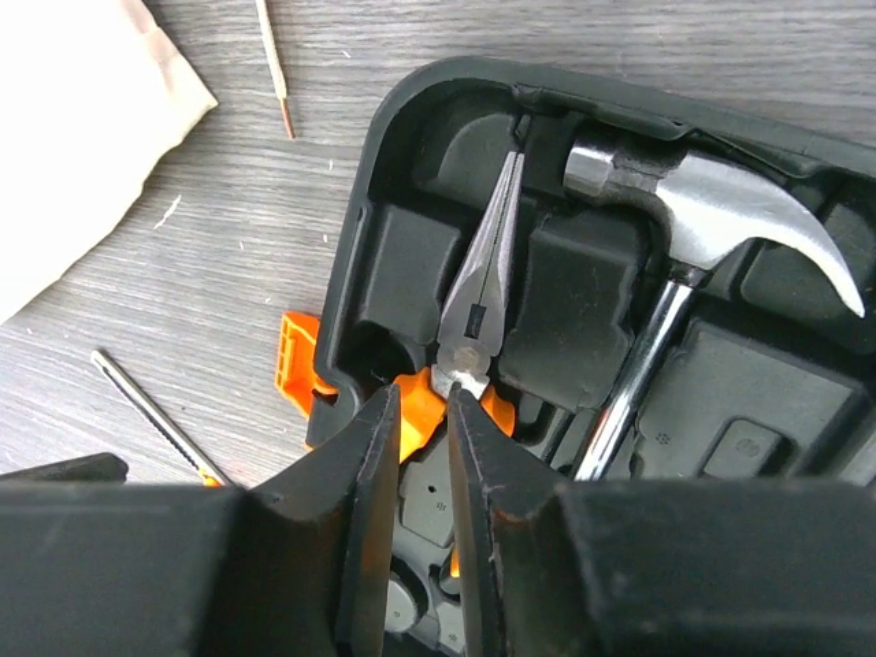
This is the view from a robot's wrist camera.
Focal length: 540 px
To get closer to the orange latch @ (296, 379), which way should the gripper slide sideways in the camera's view, left or right?
left

To make the centring error on the hammer @ (709, 204) worse, should the camera be rotated right or left?
left

To widen the gap between the orange latch @ (296, 379) and the hammer @ (709, 204) by moving only the hammer @ (709, 204), should it be shoved left or right in the image?
right

Suppose the image is rotated 180 degrees. Which of the orange latch @ (296, 379) or the hammer @ (709, 204) would end up nearer the top edge?
the orange latch

